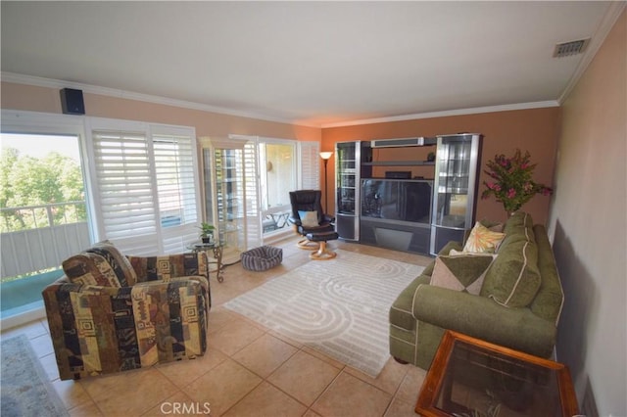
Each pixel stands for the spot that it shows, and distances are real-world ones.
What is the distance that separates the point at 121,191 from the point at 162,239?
783mm

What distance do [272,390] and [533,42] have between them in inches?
120

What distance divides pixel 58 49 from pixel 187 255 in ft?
6.18

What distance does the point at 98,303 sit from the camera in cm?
190

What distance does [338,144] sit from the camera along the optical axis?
17.5ft

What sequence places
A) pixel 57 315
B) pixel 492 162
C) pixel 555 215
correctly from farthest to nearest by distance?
1. pixel 492 162
2. pixel 555 215
3. pixel 57 315

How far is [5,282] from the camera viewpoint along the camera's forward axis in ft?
10.7

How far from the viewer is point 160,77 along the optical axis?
269 cm

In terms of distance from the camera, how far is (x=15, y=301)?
3.04m

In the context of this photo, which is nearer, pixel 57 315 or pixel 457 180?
pixel 57 315

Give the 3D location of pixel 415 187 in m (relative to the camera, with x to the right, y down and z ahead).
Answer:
(1.73, -0.36, 4.63)

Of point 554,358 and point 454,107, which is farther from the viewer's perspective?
point 454,107

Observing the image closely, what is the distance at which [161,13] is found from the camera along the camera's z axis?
1.53 metres

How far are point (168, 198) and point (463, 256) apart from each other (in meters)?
3.51

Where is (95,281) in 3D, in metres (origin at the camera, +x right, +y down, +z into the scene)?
(-1.62, 0.54, 2.04)

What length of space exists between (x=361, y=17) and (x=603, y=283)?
1908 millimetres

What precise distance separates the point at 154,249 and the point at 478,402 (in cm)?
369

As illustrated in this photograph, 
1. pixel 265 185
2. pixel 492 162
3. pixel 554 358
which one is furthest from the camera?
pixel 265 185

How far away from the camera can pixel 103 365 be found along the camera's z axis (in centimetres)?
199

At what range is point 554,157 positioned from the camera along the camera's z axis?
3939mm

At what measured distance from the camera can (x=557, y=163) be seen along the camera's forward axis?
3557 mm

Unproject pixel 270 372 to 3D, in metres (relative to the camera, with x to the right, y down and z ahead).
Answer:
(-0.32, 1.23, 2.05)
